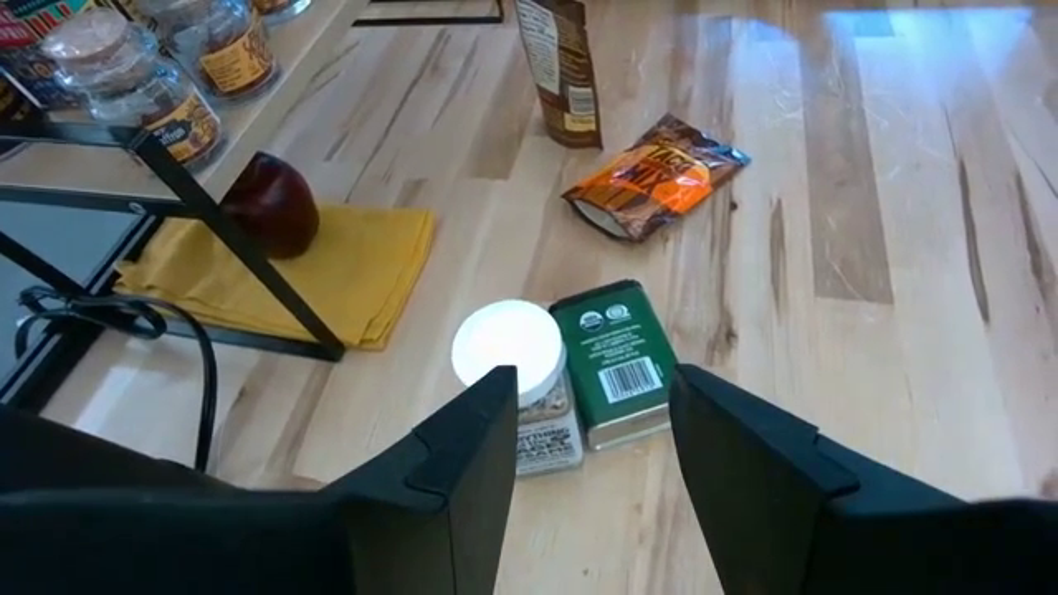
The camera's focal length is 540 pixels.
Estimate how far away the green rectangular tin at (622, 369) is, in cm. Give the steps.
Real size: about 8.6 cm
Opposite edges: (599, 289), (641, 435)
Size in pixels = sqrt((641 - 599)^2 + (435 - 289)^2) = 152 px
Depth = focal length * real size / size in pixels = 540 * 8.6 / 152 = 30.6 cm
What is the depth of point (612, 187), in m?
0.380
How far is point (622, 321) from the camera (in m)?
0.302
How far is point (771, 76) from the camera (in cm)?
44.9
